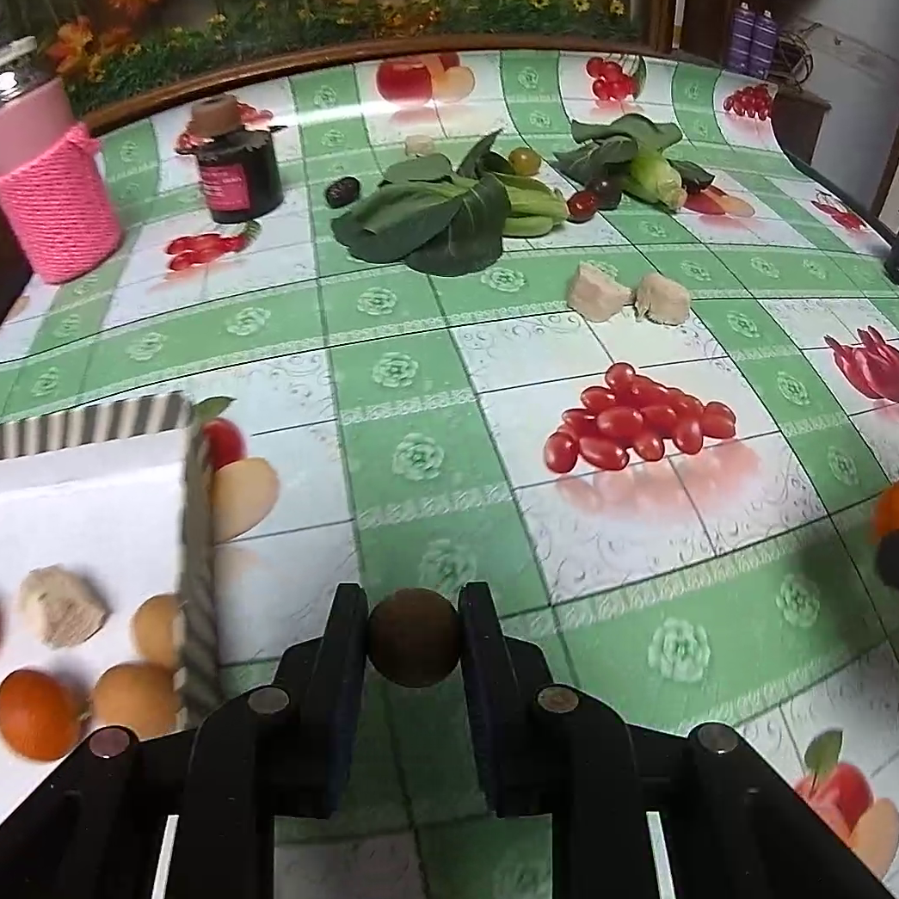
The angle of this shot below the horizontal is 52°.
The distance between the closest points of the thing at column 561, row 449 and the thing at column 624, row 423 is 0.014 m.
